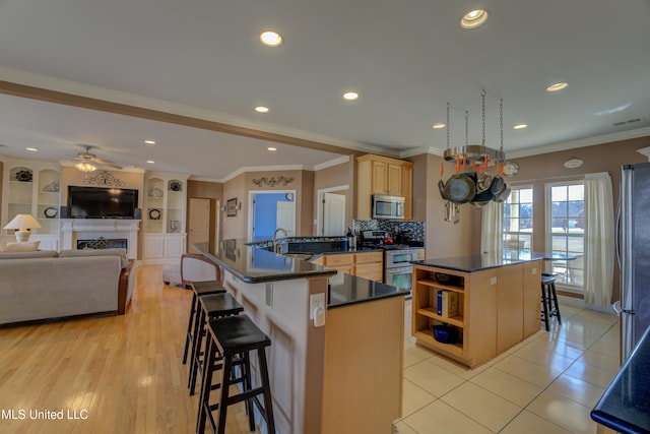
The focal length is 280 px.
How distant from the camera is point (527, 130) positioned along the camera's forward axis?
3861 mm

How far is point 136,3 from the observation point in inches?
65.0

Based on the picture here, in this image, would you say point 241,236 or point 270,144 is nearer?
point 270,144

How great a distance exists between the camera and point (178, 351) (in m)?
2.73

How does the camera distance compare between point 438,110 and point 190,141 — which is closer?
point 438,110

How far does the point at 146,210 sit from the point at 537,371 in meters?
8.74

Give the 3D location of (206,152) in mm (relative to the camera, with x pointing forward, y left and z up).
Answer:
(5500, 2333, 1262)

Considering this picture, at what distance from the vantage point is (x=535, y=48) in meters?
2.02

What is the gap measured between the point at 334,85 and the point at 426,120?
147cm

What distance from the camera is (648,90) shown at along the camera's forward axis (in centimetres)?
266

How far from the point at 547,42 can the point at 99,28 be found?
3.08m

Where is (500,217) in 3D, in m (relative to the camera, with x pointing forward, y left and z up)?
(5.01, -3.15, 0.00)

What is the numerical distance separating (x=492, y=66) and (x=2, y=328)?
569 cm

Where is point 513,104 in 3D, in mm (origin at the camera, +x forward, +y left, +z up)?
(2984, -2016, 1206)

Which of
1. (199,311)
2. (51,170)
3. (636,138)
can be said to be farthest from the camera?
(51,170)

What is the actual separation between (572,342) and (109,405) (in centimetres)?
438

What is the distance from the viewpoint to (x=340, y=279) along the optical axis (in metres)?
2.06

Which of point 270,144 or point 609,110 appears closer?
point 609,110

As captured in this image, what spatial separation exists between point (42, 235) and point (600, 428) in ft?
31.4

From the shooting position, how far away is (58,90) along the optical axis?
2.58m

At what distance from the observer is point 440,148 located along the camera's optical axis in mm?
4816

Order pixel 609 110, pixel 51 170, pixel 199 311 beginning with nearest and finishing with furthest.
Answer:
pixel 199 311 → pixel 609 110 → pixel 51 170

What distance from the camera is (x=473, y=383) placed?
228cm
